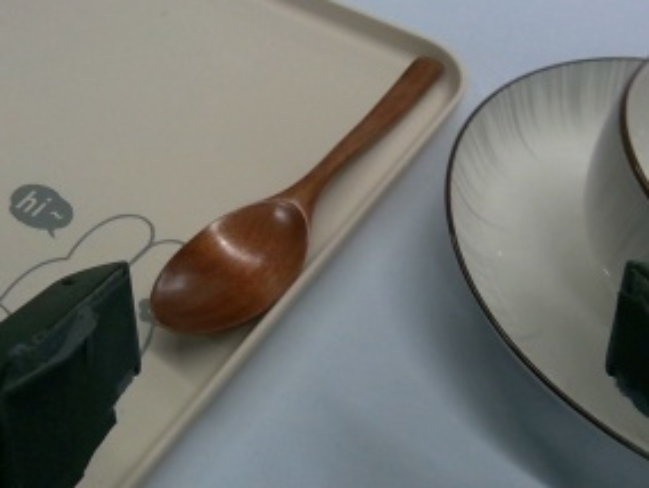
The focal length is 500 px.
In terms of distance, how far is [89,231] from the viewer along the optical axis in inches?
7.77

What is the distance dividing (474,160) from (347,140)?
0.188ft

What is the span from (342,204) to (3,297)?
0.435 ft

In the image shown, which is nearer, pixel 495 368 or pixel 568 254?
pixel 495 368

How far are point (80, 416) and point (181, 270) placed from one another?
9.8 cm

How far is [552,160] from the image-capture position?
21.3cm

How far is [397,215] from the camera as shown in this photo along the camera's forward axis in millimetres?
204

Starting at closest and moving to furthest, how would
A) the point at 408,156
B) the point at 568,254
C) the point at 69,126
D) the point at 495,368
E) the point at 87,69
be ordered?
the point at 495,368 → the point at 568,254 → the point at 408,156 → the point at 69,126 → the point at 87,69

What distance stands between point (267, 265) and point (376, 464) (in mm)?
73

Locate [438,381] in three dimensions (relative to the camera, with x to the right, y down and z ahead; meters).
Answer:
(0.038, 0.046, 0.165)

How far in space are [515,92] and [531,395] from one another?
122mm

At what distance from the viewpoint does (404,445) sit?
0.504ft

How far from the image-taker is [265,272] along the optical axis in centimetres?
17.1

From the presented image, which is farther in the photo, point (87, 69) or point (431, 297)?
point (87, 69)

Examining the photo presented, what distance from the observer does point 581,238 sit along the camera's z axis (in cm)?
19.4

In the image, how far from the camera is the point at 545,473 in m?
0.149

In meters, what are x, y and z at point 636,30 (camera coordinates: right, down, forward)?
(0.179, -0.122, 0.282)

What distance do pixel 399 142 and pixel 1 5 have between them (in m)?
0.248

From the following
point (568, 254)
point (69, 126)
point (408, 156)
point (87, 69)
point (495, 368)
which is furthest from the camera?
point (87, 69)

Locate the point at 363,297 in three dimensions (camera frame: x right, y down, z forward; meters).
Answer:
(0.014, 0.020, 0.183)

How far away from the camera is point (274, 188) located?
0.688ft

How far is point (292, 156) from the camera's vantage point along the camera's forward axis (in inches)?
8.68

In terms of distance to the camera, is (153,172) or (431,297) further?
(153,172)
